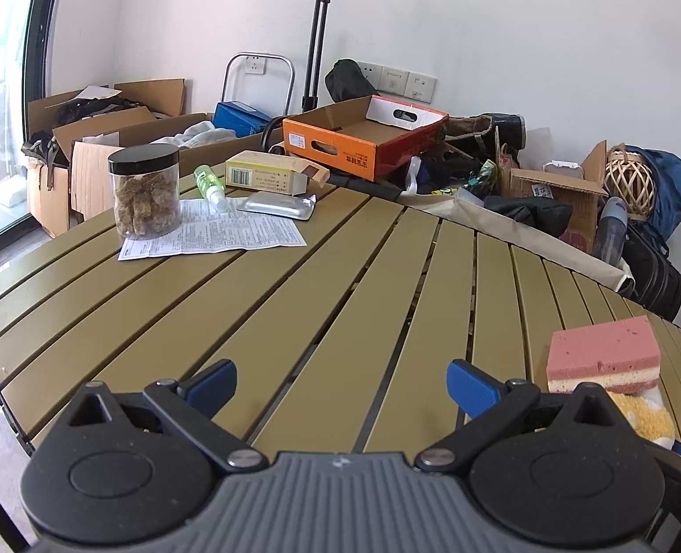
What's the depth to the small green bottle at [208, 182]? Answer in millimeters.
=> approx. 411 millimeters
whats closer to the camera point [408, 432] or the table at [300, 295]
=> point [408, 432]
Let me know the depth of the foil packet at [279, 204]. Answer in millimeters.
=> approx. 420 millimeters
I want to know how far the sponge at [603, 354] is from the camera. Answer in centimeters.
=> approx. 18.9 centimeters
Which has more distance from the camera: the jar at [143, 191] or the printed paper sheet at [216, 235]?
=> the printed paper sheet
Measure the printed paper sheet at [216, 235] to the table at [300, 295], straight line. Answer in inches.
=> approx. 5.3 inches
